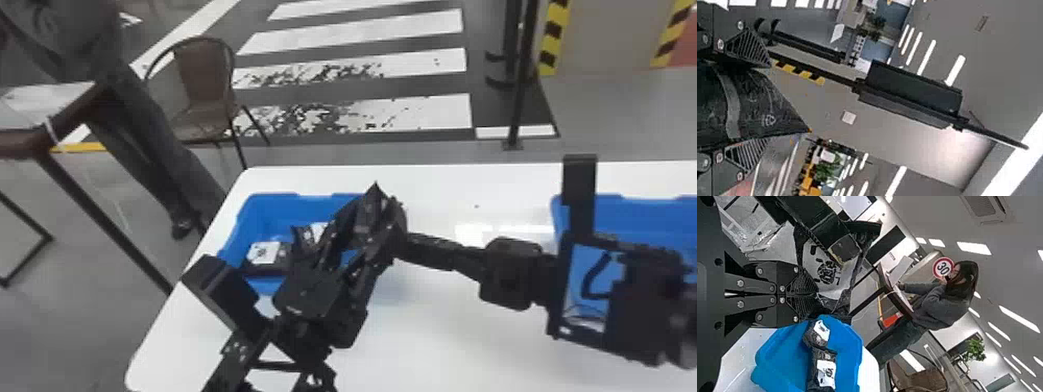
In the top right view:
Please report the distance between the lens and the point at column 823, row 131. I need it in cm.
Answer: 261
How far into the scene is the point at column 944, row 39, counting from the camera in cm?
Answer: 555
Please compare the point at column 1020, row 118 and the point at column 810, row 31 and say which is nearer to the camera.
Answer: point at column 1020, row 118
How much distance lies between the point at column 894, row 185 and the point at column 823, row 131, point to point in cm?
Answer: 292
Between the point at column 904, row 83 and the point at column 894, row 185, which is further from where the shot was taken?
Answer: point at column 894, row 185
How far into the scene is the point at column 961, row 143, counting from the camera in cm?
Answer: 256
